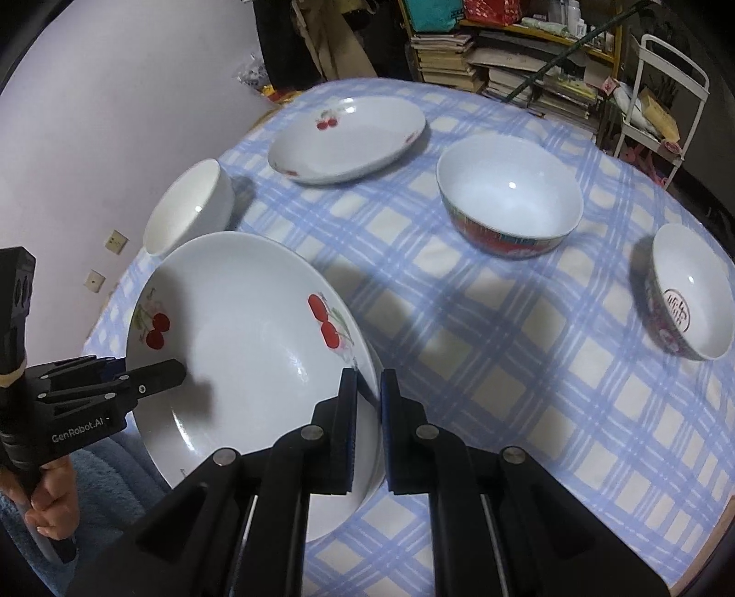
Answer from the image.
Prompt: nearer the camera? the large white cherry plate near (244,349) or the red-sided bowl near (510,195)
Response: large white cherry plate

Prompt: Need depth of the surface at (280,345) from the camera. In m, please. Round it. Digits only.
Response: 0.15

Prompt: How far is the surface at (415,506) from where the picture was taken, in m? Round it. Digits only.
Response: 0.15

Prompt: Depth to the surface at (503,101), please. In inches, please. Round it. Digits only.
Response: 25

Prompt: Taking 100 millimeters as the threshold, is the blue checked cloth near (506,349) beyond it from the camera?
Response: yes

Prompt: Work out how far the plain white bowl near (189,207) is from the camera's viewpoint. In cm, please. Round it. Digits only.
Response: 31

